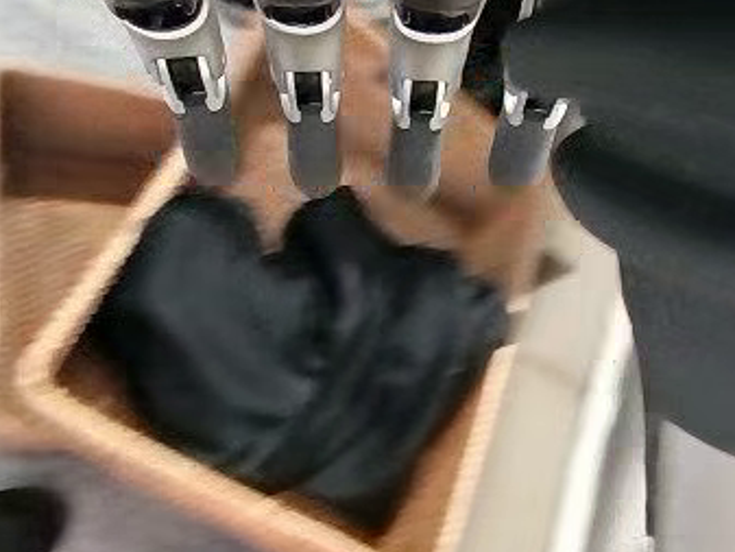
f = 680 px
> For this image, determine the depth of pixel 7,206. I need it in centimetres. Leave out the unit.
59.0
> Compute the depth of pixel 441,278 in camera coordinates. I need it in centimetres. Leave out the unit.
53.9
> Can you tell how far pixel 260,424 is from the camera (centimetres)? Leave out the unit.
46.3
